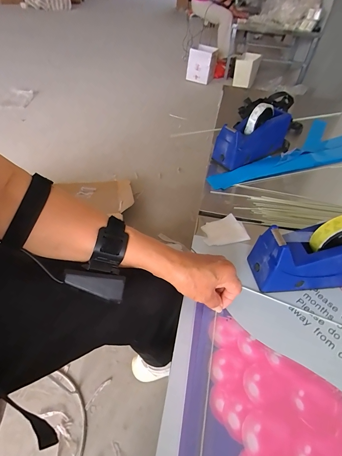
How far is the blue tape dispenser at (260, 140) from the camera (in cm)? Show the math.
Endpoints: (213, 160), (290, 114)
Physical span ≈ 22.4 cm
Span in pixels = √((290 − 213)² + (160 − 114)²) = 90 px
Focal length ≈ 250 px
Depth = focal length × physical span ÷ span in pixels = 250 × 22.4 ÷ 90 = 62.2 cm
